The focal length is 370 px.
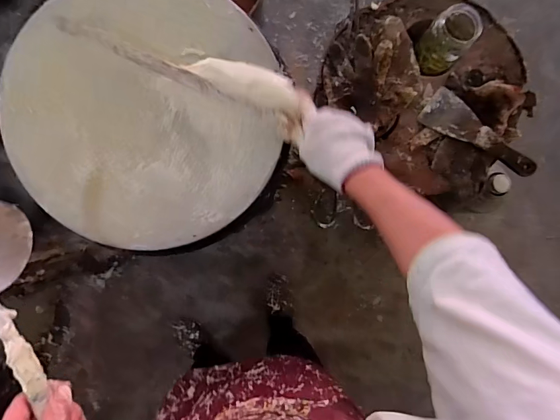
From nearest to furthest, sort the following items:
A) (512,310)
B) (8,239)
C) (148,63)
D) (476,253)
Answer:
(512,310) < (476,253) < (8,239) < (148,63)

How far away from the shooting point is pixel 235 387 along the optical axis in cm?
67.0

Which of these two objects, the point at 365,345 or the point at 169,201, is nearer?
the point at 169,201

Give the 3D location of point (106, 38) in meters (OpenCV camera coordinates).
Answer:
(-0.232, -0.228, 0.495)

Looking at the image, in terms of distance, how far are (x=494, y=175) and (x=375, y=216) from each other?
0.704 m

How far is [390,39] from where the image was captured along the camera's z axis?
2.214 ft

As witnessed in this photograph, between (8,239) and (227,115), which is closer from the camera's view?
(8,239)

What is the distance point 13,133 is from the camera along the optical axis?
51.8 cm

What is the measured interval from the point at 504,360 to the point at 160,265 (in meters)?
1.206

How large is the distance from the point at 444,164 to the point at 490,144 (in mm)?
85

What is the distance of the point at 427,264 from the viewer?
1.216 ft

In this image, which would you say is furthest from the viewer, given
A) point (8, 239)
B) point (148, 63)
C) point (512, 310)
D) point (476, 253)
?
point (148, 63)

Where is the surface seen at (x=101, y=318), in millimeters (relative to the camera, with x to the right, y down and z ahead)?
(-621, 378, 1296)

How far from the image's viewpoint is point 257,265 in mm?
1361

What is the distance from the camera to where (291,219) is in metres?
1.356

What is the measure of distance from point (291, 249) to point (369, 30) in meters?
0.855

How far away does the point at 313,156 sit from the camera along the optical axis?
1.610ft

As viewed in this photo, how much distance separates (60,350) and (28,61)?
3.691ft

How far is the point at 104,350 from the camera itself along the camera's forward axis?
129.0cm

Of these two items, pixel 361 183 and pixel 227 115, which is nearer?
pixel 361 183

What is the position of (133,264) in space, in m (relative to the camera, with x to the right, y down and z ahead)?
(-0.516, 0.192, 1.314)

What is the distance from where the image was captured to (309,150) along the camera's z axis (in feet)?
1.620

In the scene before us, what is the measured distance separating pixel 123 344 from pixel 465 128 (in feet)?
4.109
